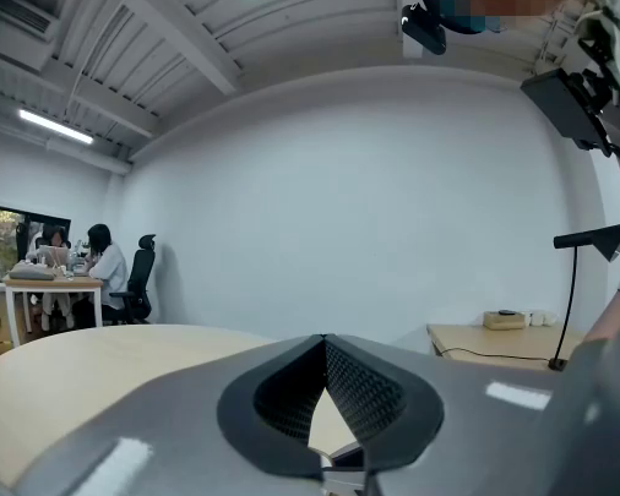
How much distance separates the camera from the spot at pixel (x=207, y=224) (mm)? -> 1489 mm
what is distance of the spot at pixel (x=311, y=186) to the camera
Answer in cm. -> 119.9 cm
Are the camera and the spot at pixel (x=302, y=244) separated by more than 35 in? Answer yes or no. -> yes
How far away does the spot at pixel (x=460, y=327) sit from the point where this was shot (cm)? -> 81.2 cm
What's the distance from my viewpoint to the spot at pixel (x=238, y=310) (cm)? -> 133.3 cm
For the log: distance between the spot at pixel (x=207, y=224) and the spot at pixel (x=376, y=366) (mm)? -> 1706 mm
